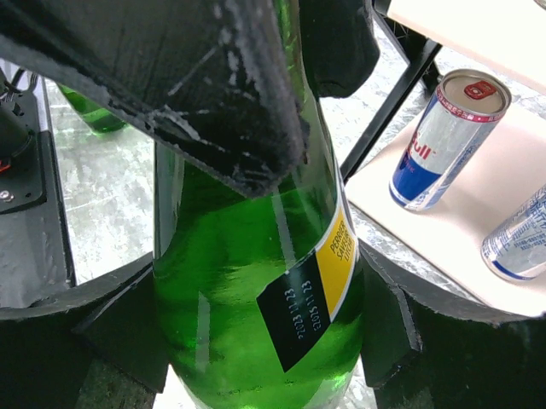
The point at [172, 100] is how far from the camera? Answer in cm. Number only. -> 3.9
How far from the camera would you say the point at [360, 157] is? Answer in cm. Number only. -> 36.7
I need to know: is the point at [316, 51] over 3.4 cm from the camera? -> yes
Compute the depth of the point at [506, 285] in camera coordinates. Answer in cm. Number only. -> 30.7
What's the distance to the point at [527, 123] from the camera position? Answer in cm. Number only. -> 42.0
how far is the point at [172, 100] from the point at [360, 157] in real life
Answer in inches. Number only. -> 13.6
